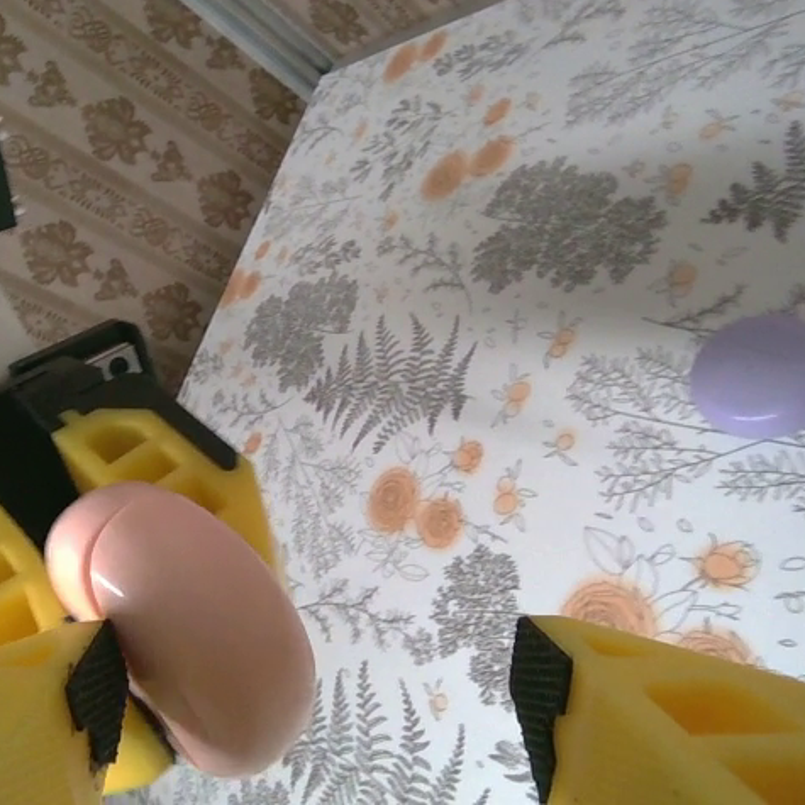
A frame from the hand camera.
Q: What width must the gripper clear to close on the case?
A: The case has a width of 0.024 m.
Q: What would the case measure tip to tip?
A: The physical length of the case comes to roughly 0.045 m.
